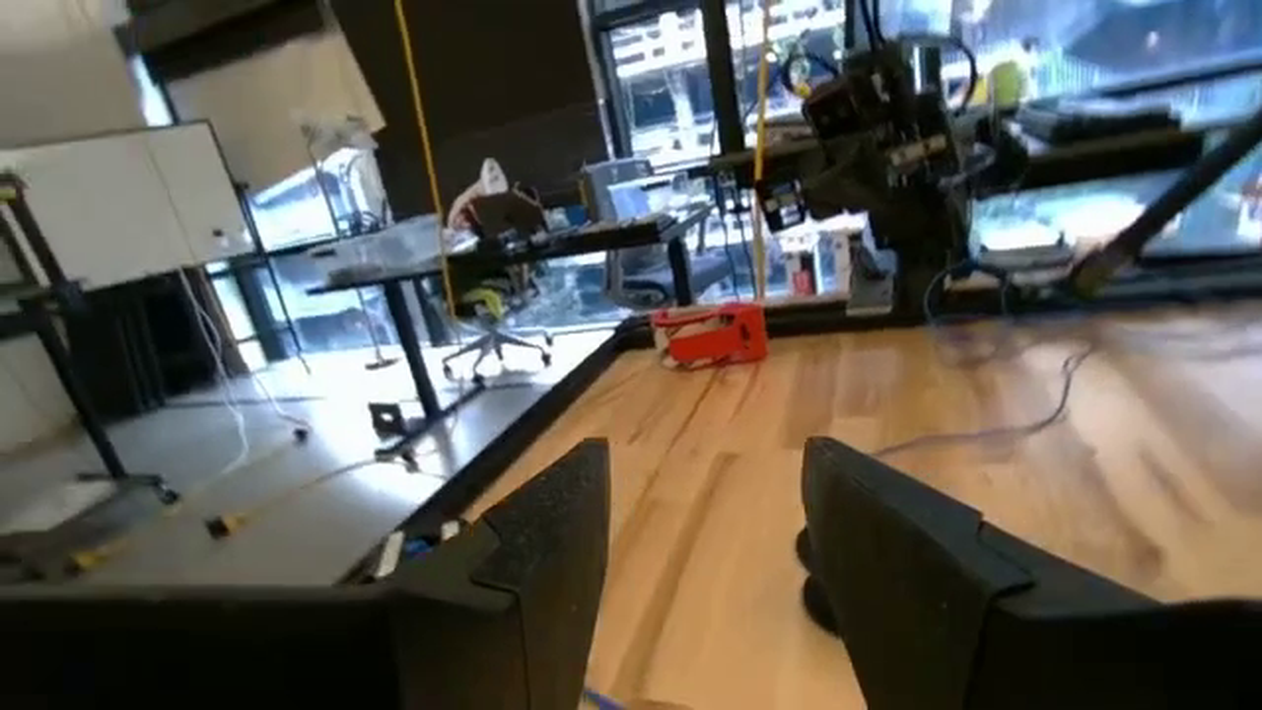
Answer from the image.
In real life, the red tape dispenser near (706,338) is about 0.123 metres long.
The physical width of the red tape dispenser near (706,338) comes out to 0.061 metres.
